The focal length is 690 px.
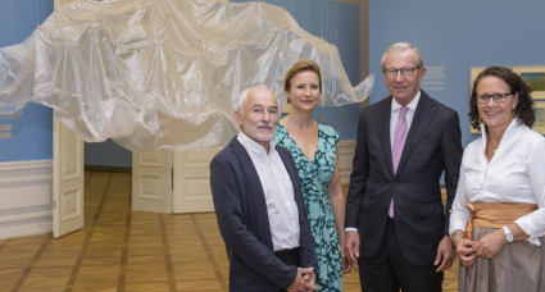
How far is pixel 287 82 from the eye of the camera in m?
2.82

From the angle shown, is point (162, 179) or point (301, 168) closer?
point (301, 168)

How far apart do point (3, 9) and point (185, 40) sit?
10.7 ft

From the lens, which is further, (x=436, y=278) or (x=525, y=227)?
(x=436, y=278)

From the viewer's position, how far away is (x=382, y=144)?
2.76 meters

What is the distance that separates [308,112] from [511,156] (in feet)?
2.85

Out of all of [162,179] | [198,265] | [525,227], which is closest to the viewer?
[525,227]

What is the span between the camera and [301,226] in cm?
249

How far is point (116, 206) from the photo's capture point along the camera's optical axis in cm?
973

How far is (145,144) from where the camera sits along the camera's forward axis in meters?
4.50

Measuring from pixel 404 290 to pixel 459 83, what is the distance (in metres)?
8.37

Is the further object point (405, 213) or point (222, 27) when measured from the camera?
point (222, 27)

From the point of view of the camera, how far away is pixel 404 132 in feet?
8.99

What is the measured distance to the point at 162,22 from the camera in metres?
4.66

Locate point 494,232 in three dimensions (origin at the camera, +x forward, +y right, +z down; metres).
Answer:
(2.27, 0.74, 0.29)

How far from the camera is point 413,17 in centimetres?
1107

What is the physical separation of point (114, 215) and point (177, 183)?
0.88 metres

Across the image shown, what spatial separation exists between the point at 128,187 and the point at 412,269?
9.81 m

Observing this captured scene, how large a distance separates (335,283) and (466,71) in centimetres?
835

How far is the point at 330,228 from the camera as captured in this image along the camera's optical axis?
9.32 ft

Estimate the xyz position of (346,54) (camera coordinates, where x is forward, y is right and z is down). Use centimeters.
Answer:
(1217, 131, -161)

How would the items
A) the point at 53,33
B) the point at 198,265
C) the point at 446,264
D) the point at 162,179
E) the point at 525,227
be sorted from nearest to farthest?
1. the point at 525,227
2. the point at 446,264
3. the point at 53,33
4. the point at 198,265
5. the point at 162,179

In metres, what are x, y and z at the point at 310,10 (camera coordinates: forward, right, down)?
(11.29, 0.63, -2.19)
